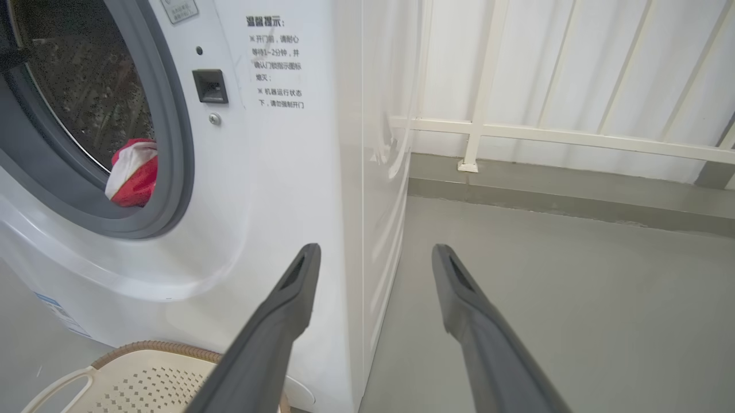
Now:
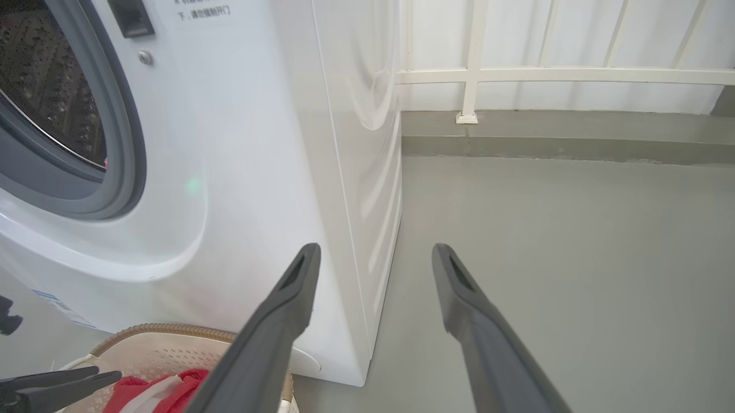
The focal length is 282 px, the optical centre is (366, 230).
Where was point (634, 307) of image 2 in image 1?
[616, 366]
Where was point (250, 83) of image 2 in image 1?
[307, 158]
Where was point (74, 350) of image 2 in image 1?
[64, 357]
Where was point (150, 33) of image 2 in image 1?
[224, 102]
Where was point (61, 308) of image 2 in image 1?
[59, 314]
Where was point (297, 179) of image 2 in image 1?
[330, 233]
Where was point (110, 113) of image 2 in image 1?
[169, 155]
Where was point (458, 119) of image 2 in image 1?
[460, 166]
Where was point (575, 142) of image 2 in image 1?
[567, 199]
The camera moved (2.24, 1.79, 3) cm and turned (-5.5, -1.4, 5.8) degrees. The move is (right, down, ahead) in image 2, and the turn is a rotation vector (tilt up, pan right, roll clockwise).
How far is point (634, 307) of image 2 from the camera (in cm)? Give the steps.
Same point in image 1: (616, 366)
Lens distortion: too large to triangulate
Depth by eye ~ 48.7 cm
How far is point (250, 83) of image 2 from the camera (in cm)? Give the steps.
Same point in image 1: (307, 158)
Lens distortion: small
With the camera's turn undone = (307, 158) rotated by (5.5, 1.4, -5.8) degrees = (304, 135)
Shift in x = 304 - 250 = 54 px
Pixels from centre = 304 - 366 = -62 px
Depth = (focal length * move right - pixels from centre * move ahead) / shift = (282 * 2.24 - (-62) * 3) / 54 = (631.68 - (-186)) / 54 = 817.68 / 54 = 15.1 cm
